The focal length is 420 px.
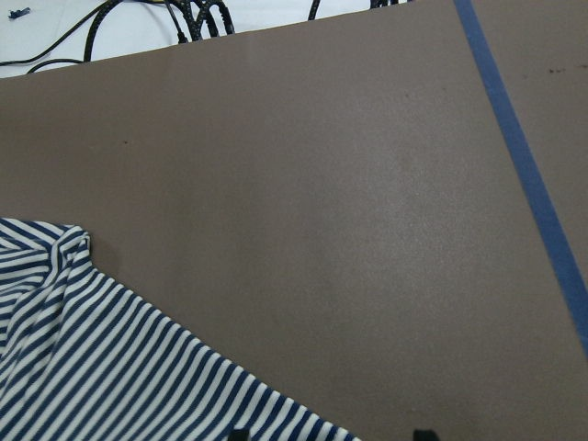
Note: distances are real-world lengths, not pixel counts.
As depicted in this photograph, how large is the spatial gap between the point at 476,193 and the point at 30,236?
23.4 centimetres

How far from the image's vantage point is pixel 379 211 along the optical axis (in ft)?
0.692

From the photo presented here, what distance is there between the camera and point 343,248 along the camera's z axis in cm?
20.5

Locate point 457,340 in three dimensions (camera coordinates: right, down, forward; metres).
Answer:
(0.068, 0.051, 0.178)

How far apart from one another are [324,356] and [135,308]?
94mm

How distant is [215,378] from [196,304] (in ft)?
0.118

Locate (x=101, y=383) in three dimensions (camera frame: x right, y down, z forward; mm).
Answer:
(-87, 74, 192)

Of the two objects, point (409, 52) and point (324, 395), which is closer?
point (324, 395)

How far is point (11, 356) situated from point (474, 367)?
210mm

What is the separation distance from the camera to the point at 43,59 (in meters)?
0.482

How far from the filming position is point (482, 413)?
16.4 centimetres

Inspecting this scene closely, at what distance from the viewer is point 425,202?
0.210 meters

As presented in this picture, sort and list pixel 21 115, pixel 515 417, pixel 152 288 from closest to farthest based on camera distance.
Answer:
pixel 515 417
pixel 152 288
pixel 21 115

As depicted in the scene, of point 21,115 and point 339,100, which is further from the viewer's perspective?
point 21,115

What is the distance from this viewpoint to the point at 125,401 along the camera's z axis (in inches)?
7.34

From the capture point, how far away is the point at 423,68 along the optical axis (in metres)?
0.250

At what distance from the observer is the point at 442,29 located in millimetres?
262

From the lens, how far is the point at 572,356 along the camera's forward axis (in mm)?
169

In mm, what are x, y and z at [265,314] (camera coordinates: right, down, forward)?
(-14, 44, 196)

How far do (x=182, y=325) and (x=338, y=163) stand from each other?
0.375ft

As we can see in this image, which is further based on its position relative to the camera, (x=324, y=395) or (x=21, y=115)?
(x=21, y=115)

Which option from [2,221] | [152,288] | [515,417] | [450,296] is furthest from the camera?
[2,221]
